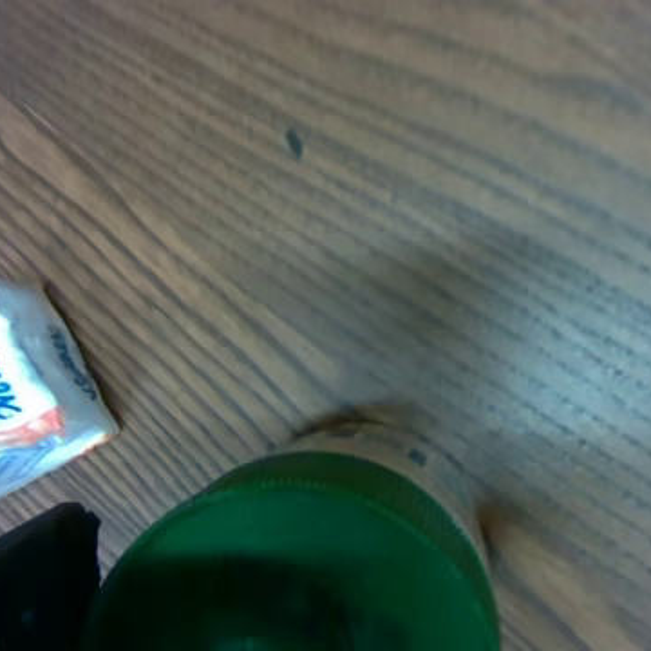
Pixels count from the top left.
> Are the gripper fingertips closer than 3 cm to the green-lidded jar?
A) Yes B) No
A
